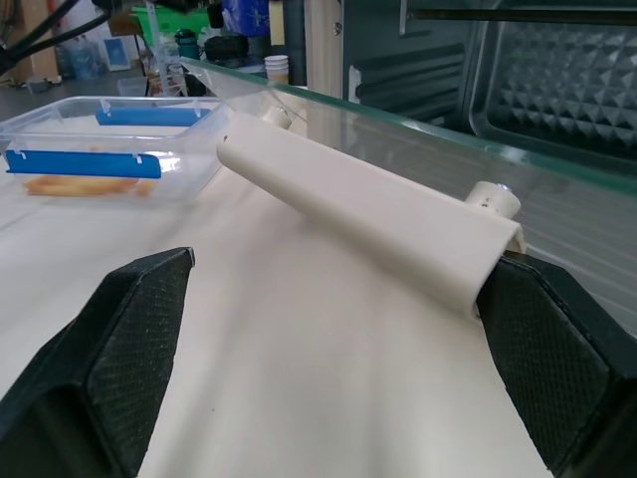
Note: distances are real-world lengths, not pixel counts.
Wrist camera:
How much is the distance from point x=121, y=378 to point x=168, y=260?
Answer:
It's about 3.0 cm.
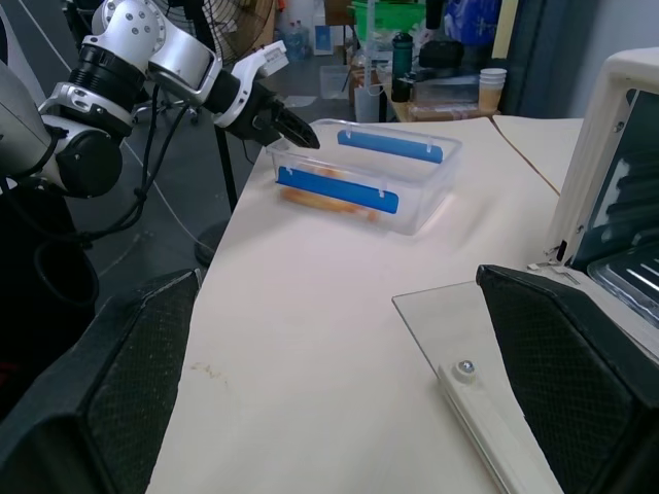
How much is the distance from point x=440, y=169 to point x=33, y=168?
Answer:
It's about 36.4 cm.
